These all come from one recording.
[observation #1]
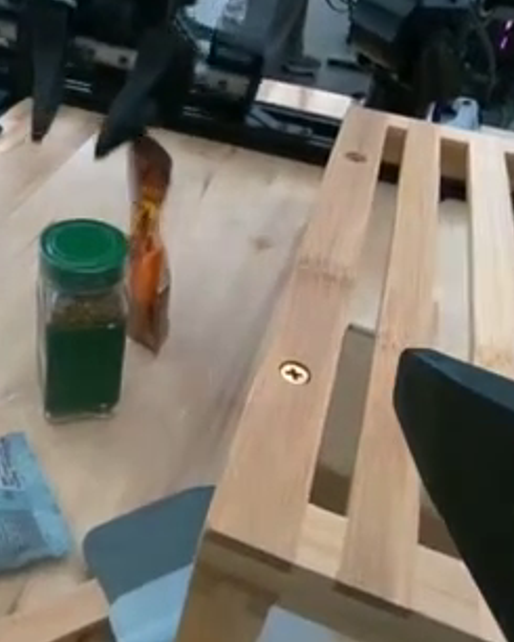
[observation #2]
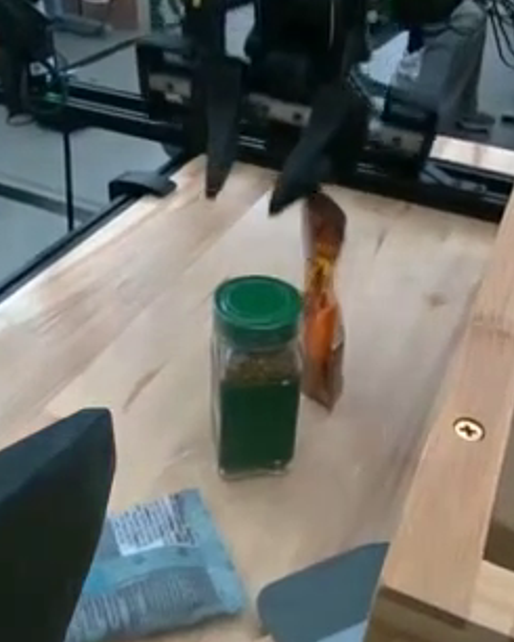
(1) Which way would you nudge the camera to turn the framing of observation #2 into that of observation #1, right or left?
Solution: right
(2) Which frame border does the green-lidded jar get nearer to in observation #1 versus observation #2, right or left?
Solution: left
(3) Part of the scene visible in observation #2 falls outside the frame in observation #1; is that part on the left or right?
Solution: left
